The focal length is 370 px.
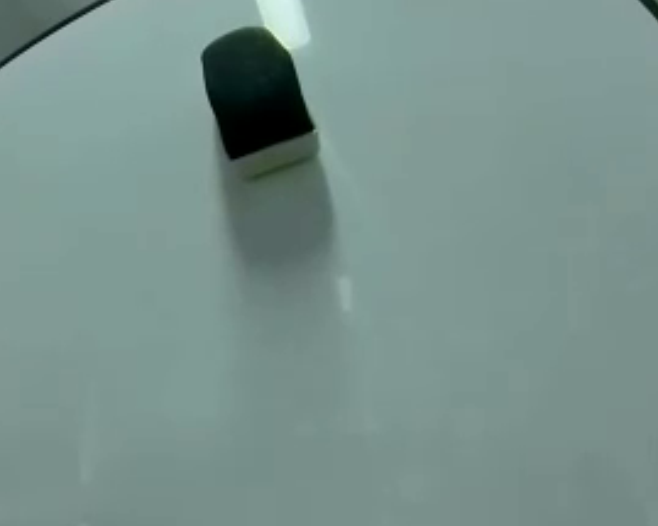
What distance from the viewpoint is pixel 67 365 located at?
0.188 m

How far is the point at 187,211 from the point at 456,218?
0.155m

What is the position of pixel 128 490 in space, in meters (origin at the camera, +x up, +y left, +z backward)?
(-0.120, 0.101, -0.151)

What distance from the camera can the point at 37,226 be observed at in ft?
0.812

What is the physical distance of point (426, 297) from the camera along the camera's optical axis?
0.623 feet

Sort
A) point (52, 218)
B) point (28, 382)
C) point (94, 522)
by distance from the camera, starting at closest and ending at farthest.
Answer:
point (94, 522)
point (28, 382)
point (52, 218)

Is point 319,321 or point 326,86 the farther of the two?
point 326,86

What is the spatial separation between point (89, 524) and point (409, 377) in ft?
0.632

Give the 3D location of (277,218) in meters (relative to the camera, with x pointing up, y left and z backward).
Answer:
(0.026, 0.028, -0.218)

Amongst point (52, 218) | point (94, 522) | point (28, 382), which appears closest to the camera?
point (94, 522)

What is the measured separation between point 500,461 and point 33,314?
0.986 ft

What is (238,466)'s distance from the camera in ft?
0.514

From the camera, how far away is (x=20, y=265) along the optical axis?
0.231 meters

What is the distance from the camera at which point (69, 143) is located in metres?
0.287

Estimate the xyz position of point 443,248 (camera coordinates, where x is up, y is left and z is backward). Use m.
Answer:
(0.008, -0.058, -0.201)

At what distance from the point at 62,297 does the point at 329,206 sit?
18.8cm

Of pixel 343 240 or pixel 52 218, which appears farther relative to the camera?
pixel 52 218

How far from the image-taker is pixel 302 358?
18.0 cm

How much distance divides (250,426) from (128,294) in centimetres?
11.5

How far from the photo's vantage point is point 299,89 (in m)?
0.217

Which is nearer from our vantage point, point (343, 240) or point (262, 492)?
point (262, 492)

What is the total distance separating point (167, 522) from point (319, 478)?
8.3 cm

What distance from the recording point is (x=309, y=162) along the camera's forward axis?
0.765ft
